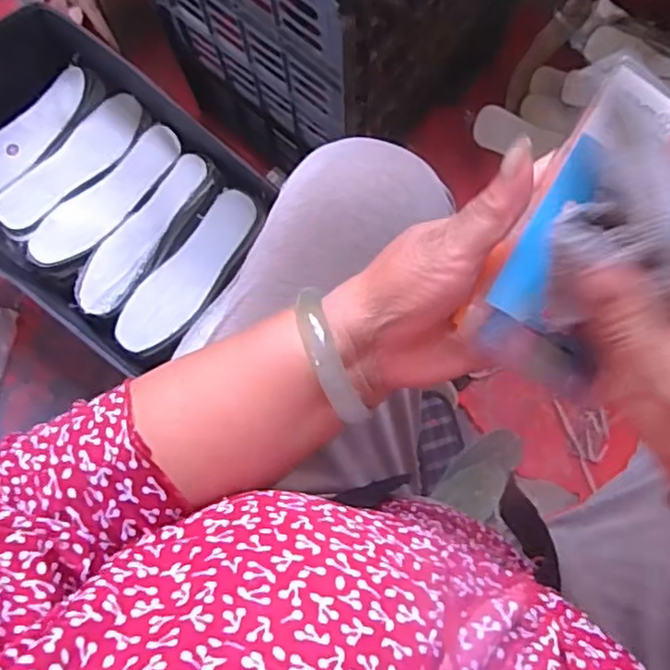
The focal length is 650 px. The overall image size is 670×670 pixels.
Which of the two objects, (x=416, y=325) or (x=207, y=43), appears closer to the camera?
(x=416, y=325)

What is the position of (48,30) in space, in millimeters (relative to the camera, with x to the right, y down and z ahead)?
(-352, -373, 794)

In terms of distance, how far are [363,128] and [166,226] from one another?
25.9 centimetres

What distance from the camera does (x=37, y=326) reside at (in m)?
0.881

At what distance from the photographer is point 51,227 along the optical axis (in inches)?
31.18

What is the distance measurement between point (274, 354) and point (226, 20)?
46.0 centimetres

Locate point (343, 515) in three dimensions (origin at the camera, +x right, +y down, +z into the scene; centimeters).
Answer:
(0.4, 8.5, 30.2)

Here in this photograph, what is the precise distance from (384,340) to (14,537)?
179 millimetres

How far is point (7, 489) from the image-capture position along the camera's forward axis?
29.6 centimetres

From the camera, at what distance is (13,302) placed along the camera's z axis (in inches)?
34.63

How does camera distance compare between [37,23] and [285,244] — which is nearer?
[285,244]

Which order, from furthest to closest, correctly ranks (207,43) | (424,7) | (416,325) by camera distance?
(207,43), (424,7), (416,325)

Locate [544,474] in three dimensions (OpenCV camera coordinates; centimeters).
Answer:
(26.7, 17.8, 82.6)

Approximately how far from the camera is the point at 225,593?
0.240m

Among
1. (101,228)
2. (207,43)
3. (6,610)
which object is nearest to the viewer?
(6,610)

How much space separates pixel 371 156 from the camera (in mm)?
400

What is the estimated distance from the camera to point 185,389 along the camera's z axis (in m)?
0.308

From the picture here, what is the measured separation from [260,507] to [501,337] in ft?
0.449

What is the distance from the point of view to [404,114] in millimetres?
809

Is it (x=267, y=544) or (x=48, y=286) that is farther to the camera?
(x=48, y=286)

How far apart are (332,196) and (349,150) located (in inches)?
1.63

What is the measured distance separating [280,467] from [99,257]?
547 millimetres

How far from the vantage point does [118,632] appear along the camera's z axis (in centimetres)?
22.5
